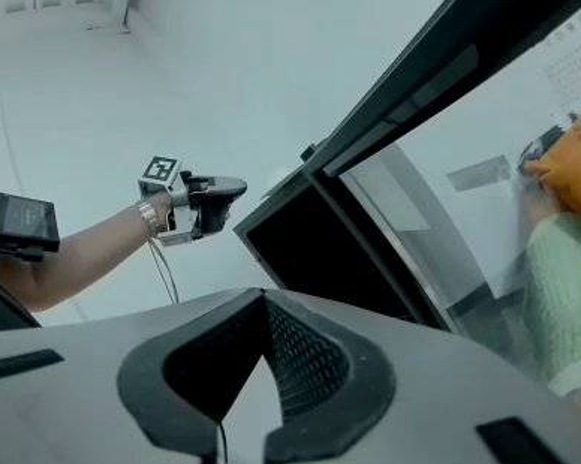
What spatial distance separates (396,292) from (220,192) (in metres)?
0.345

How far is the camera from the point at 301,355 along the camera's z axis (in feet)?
0.293

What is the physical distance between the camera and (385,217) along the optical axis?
30.7 cm

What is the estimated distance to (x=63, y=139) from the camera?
2.052 feet

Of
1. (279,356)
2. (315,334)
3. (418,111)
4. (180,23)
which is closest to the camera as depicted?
(315,334)

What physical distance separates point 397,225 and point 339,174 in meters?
0.105

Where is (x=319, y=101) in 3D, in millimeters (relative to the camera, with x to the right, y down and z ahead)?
(123, -492, 768)

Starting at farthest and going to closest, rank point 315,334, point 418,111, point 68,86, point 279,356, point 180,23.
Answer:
point 180,23, point 68,86, point 418,111, point 279,356, point 315,334

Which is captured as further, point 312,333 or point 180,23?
point 180,23

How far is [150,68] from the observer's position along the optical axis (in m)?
1.007

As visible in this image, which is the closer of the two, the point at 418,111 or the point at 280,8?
the point at 418,111

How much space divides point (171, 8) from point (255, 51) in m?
0.733

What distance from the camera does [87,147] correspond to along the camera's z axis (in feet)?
2.258

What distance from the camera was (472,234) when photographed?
20.4 centimetres

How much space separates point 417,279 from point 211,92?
1179mm

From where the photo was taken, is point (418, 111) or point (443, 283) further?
point (443, 283)

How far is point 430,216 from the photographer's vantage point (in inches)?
9.21

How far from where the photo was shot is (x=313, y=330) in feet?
0.272

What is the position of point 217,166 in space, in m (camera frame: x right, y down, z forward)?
(-0.361, -0.318, 1.051)

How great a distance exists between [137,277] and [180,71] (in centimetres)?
113.7

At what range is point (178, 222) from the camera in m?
0.383

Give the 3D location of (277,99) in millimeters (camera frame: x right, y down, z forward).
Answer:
(-45, -554, 843)

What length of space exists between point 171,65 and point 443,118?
1497 mm
